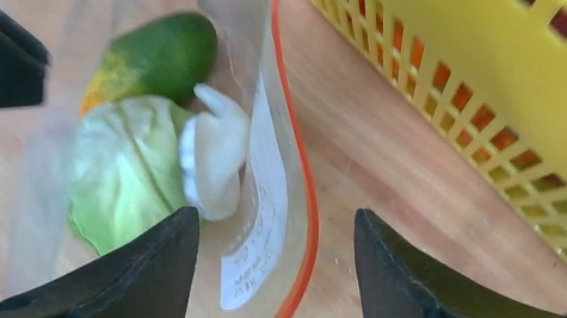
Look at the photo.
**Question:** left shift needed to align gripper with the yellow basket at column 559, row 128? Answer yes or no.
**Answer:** No.

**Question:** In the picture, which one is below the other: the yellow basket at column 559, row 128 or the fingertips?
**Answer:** The fingertips appear below the yellow basket at column 559, row 128 in the picture.

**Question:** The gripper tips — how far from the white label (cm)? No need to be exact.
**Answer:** It's 6 centimetres.

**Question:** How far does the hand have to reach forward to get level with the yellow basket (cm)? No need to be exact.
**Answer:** Approximately 4 centimetres.

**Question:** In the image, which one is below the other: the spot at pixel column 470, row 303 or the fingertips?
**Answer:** The spot at pixel column 470, row 303 appears below the fingertips in the image.

